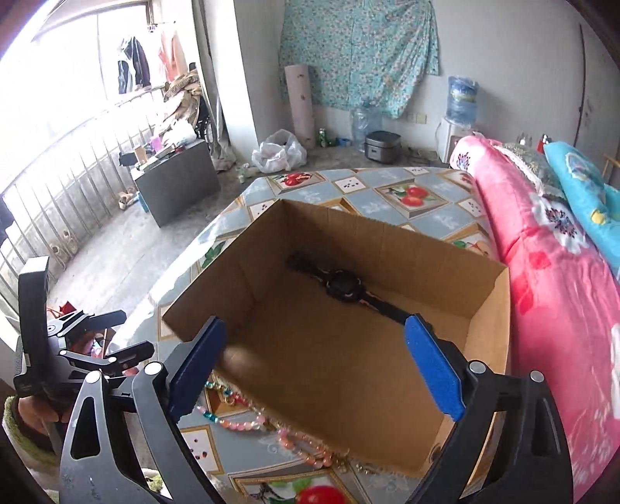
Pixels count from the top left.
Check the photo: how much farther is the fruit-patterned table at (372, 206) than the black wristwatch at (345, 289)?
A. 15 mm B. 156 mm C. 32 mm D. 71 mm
B.
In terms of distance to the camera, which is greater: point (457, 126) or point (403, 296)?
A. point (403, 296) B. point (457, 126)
B.
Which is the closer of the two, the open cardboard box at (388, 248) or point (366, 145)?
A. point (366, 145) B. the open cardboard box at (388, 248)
B.
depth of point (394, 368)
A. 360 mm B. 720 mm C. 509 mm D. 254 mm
D.
